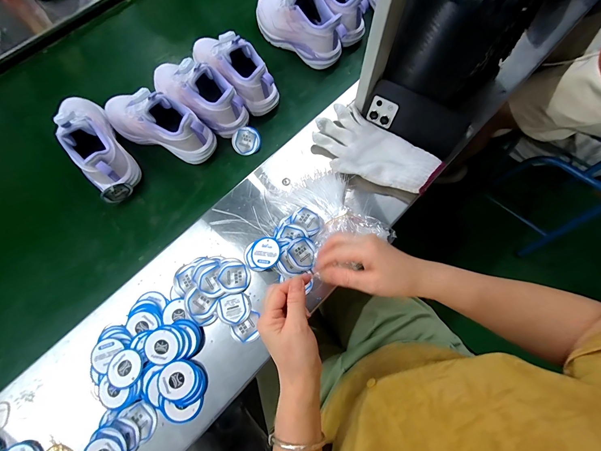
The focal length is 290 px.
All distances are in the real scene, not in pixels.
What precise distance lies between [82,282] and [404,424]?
1.640ft

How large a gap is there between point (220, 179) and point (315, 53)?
1.041 feet

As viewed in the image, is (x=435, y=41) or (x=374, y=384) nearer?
(x=374, y=384)

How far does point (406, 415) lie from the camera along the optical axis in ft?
0.951

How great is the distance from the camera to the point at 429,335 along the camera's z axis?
50.2 cm

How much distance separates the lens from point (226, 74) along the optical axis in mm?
505

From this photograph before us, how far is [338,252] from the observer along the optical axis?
33.8cm

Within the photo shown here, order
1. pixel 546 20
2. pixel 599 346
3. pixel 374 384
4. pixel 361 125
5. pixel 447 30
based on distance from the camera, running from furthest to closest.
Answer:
pixel 546 20
pixel 361 125
pixel 447 30
pixel 374 384
pixel 599 346

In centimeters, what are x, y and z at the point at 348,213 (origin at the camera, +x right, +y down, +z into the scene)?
(7.4, -1.9, 44.4)

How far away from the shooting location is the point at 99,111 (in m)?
0.529

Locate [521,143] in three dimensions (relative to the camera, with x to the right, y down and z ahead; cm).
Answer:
(98.9, -36.6, 127.5)

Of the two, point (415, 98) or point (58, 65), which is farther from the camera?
point (58, 65)

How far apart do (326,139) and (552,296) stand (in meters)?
0.371

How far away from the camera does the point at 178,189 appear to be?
20.57 inches

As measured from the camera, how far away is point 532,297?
1.051ft

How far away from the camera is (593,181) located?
0.793m

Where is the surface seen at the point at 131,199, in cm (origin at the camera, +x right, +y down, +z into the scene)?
(-30.4, -4.7, 51.5)

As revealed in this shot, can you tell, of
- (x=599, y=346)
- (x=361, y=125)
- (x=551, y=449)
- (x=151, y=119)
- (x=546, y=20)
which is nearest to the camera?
(x=551, y=449)

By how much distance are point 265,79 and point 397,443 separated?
52.6 cm

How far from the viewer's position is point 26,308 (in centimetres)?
44.9

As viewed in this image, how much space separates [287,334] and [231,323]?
0.146 metres

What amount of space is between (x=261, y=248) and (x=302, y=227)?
0.072 meters

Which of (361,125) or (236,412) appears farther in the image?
(236,412)
